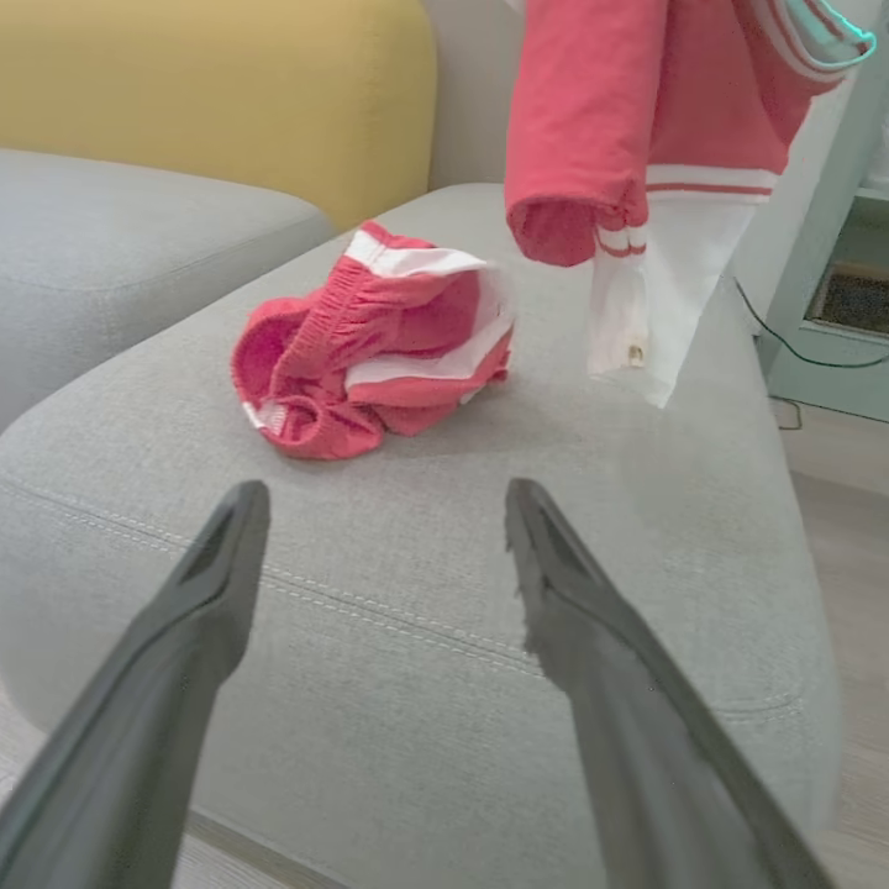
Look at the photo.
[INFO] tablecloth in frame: No.
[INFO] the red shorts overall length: 16.2 cm.
